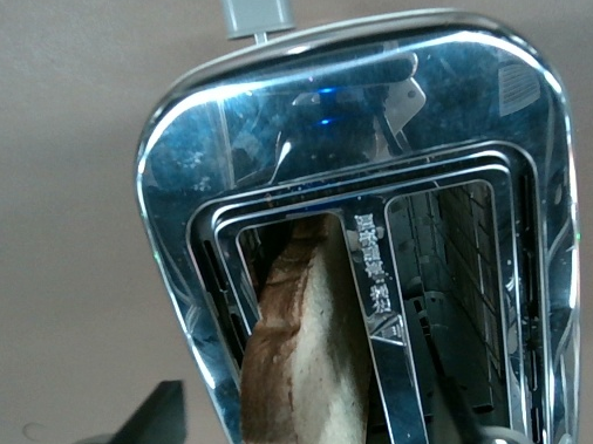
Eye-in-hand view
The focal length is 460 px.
**Question:** If the slice near (306, 361) and the toaster near (415, 127) traded places in a tray, with the slice near (306, 361) moving to where the toaster near (415, 127) is, which way in the image would the slice near (306, 361) move, left or right?
**Answer:** right

**Question:** Because of the toaster near (415, 127), which side of the frame is the risky lane, right or left?
**Answer:** right

